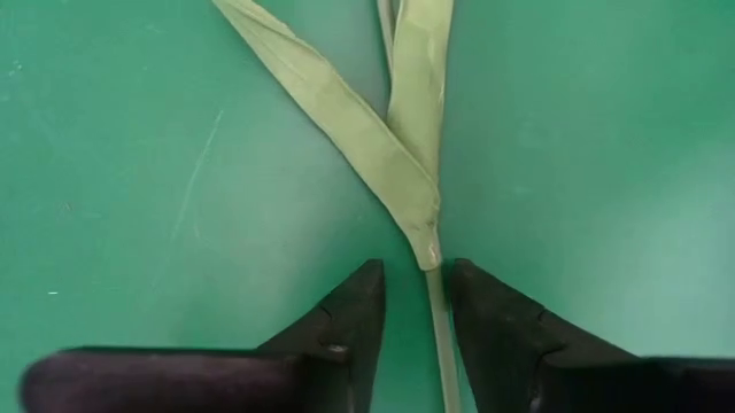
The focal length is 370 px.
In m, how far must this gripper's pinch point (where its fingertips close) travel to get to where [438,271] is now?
0.01

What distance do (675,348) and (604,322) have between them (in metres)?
0.02

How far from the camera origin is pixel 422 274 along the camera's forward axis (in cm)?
11.0

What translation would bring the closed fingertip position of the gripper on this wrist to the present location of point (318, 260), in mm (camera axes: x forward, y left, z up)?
(2, 26, 4)

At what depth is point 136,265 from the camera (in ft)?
0.36

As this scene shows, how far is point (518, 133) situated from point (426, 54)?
0.04 metres

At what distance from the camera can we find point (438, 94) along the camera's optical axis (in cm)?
10.5

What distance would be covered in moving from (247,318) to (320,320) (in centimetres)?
5.3

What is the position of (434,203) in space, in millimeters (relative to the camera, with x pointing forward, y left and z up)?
(104, -18, 2)

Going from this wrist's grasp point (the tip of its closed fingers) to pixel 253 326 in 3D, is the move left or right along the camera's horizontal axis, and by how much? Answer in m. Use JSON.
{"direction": "left", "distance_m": 0.045}

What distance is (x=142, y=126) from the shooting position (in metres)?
0.11

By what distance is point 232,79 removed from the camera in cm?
11.0

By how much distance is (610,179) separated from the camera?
0.11 m

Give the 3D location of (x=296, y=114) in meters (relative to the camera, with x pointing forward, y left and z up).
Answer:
(0.110, 0.022, 0.029)

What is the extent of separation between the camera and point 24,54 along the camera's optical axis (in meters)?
0.11

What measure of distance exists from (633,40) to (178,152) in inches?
5.52

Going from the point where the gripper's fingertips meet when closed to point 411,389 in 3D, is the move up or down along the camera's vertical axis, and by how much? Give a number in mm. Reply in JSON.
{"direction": "down", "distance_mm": 35}

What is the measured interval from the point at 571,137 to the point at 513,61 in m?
0.03

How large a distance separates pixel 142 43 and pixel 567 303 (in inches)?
5.85

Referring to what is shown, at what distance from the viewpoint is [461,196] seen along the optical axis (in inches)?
4.33

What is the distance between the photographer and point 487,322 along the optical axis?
75 mm

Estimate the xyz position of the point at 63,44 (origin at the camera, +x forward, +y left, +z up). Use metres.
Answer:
(0.108, 0.090, 0.049)
